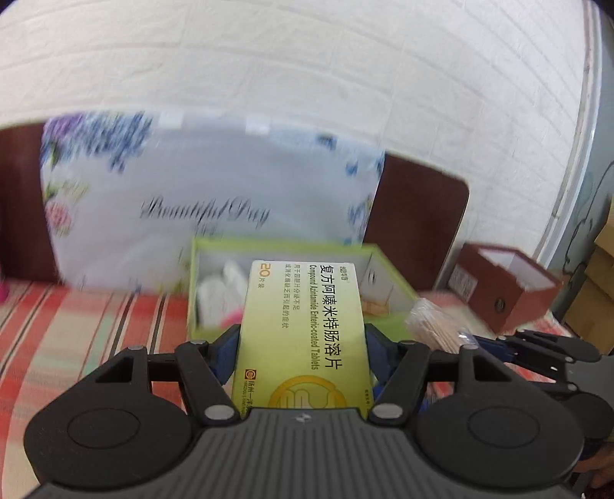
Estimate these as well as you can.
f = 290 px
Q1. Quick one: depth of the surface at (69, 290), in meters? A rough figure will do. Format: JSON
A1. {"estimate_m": 0.33}

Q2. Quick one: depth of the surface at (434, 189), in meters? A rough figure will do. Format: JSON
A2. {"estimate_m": 0.43}

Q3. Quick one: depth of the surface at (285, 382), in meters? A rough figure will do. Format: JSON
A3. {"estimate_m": 0.12}

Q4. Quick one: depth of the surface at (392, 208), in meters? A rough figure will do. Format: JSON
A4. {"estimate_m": 0.43}

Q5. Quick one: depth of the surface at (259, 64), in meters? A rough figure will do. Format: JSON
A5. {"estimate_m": 0.29}

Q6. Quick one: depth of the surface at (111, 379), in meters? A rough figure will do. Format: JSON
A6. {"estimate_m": 0.07}

